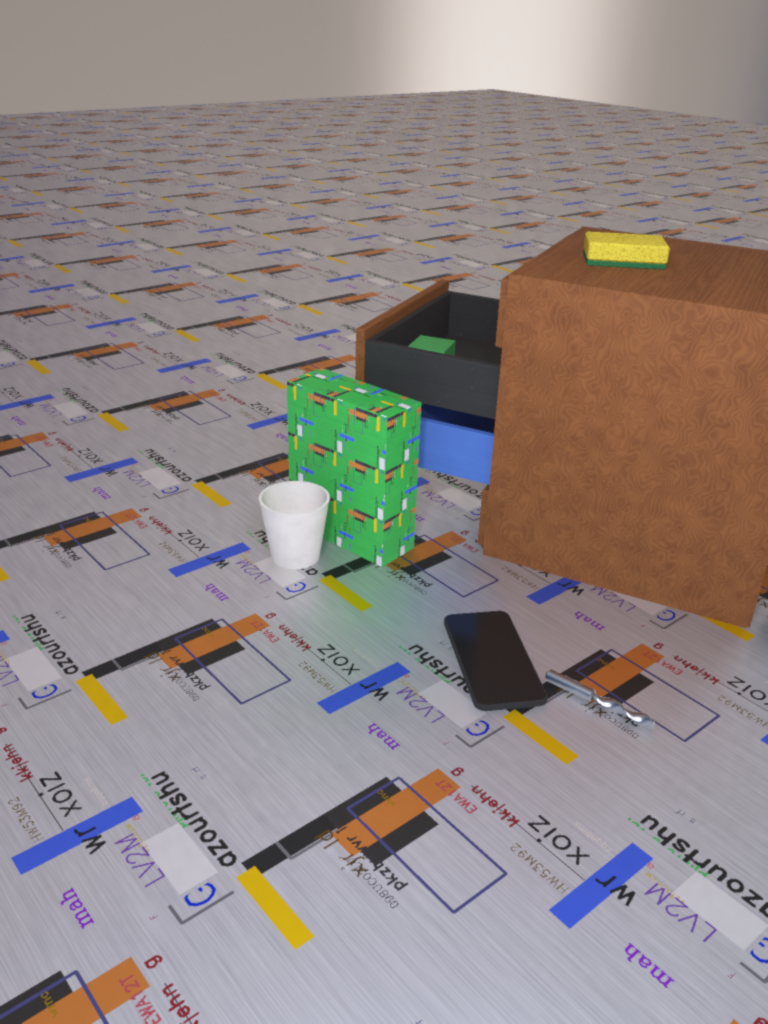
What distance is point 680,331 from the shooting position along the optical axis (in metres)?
0.943

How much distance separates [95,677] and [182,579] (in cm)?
19.0

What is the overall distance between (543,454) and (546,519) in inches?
3.29

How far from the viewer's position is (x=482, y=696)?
92.5 centimetres

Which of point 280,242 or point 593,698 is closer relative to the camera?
point 593,698

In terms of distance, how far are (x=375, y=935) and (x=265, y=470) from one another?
0.779m

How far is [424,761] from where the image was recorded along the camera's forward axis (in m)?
0.856

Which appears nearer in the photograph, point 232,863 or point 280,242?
point 232,863

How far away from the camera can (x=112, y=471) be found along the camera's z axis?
134.2 cm

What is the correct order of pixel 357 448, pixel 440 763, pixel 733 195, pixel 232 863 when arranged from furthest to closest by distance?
pixel 733 195 → pixel 357 448 → pixel 440 763 → pixel 232 863

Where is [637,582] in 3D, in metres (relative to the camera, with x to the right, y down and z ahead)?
(0.297, 0.082, 1.090)

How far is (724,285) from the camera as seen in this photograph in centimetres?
98.5

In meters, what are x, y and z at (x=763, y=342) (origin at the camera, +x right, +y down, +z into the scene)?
(0.371, -0.166, 0.912)

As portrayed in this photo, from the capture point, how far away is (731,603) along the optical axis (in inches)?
41.21

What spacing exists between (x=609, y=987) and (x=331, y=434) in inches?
26.03

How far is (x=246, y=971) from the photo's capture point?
669 millimetres

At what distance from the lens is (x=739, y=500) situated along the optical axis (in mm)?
991
